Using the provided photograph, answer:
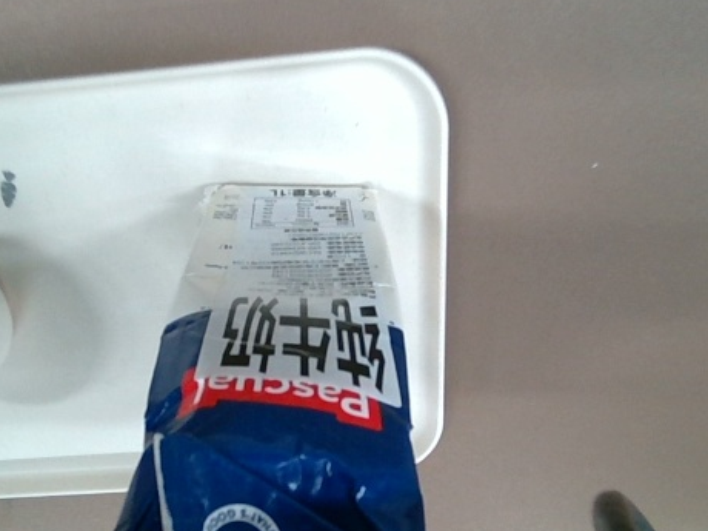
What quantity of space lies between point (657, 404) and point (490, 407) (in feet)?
0.302

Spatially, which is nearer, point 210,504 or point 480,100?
point 210,504

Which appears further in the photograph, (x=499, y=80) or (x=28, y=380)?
(x=28, y=380)

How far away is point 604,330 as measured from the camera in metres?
0.308

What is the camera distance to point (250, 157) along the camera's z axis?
10.11 inches

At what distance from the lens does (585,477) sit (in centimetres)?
35.0

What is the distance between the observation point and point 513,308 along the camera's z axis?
29.9cm

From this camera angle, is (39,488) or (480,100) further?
(39,488)

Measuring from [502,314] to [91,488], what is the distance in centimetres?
24.8

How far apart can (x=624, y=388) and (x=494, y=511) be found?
0.108 meters

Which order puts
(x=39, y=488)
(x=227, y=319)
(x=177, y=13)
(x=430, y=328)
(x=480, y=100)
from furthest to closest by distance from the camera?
(x=39, y=488), (x=430, y=328), (x=480, y=100), (x=177, y=13), (x=227, y=319)

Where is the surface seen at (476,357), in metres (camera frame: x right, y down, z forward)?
(0.063, 0.048, 0.310)

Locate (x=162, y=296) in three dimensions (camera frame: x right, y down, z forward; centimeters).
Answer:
(-9.3, 1.5, 28.3)

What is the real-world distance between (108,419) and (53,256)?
0.097 m

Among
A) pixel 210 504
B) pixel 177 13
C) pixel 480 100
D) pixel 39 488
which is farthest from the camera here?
pixel 39 488

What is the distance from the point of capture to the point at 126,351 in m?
0.294

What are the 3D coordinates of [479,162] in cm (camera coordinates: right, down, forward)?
(5.4, -4.5, 26.8)

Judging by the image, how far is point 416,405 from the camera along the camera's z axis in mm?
311

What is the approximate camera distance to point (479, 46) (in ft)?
0.815

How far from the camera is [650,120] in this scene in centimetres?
26.5

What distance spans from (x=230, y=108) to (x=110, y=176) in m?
0.062

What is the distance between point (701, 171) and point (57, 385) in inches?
12.91

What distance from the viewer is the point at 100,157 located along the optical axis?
25.4 centimetres
